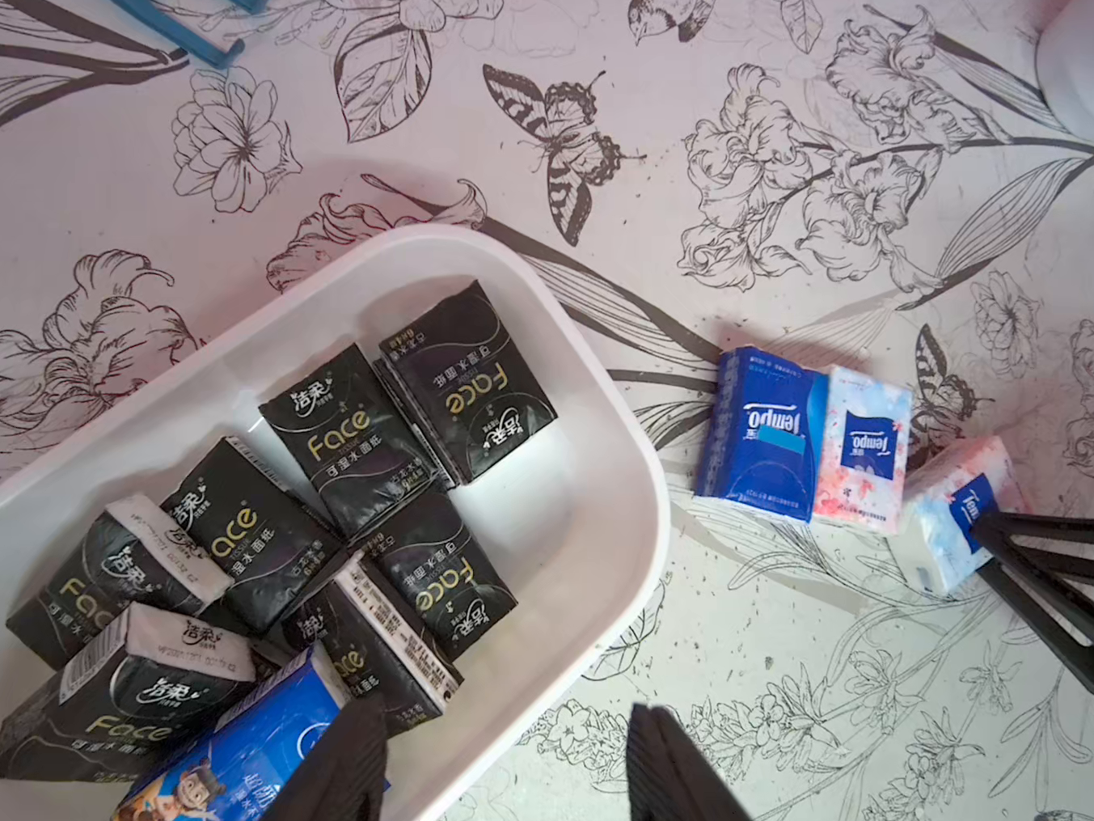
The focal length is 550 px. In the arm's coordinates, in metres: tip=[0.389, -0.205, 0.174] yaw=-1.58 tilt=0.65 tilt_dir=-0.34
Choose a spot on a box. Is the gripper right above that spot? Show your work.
Box: at (641, 489)
Spot straight below the gripper: (432, 606)
Gap right in the picture: about 0.079 m
Gap up in the picture: about 0.043 m
Picture right, in the arm's axes = (cos(yaw), sin(yaw)) = (cos(-1.58), sin(-1.58)) = (-0.009, -1.000)
Picture up, in the arm's axes = (-sin(yaw), cos(yaw)) = (1.000, -0.009)
Move = gap right * picture right + gap up * picture up = 0.079 * (-0.009, -1.000) + 0.043 * (1.000, -0.009) = (0.042, -0.079) m
Goal = tip + move = (0.389, -0.205) + (0.042, -0.079) = (0.431, -0.284) m
Length of the move = sqrt(0.042^2 + (-0.079)^2) = 0.089 m
Lined up (within 0.02 m)? 0.089 >= 0.02, so no
